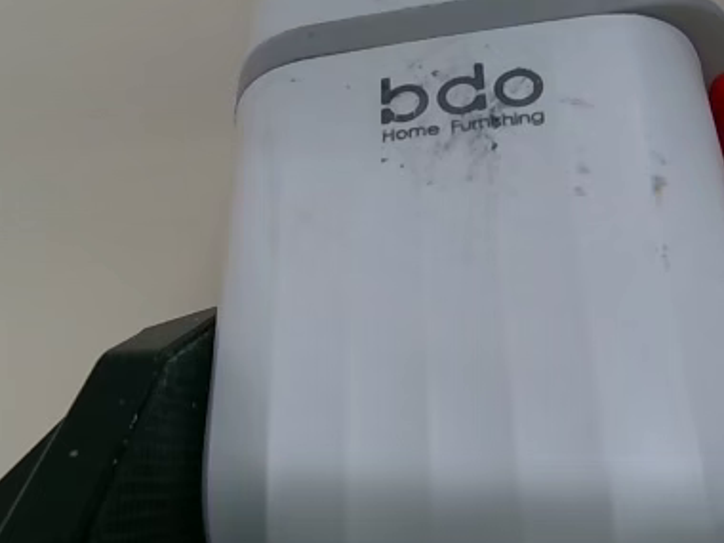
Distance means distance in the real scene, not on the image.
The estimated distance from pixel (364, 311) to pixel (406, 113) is 2.7 centimeters.
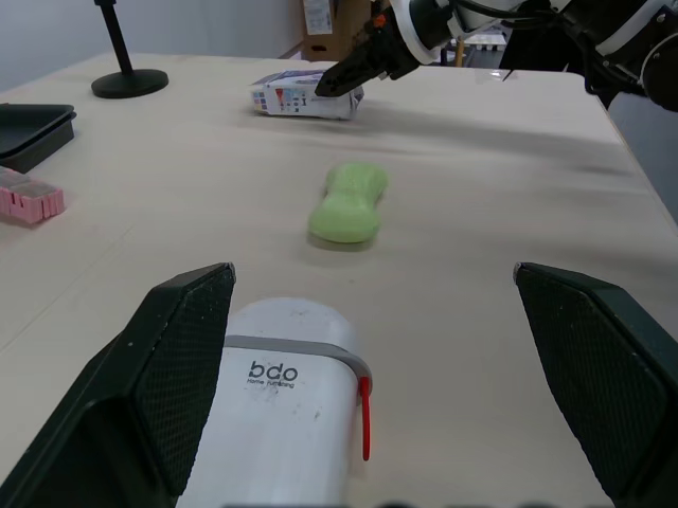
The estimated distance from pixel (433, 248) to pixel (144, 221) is 21.8 centimeters.
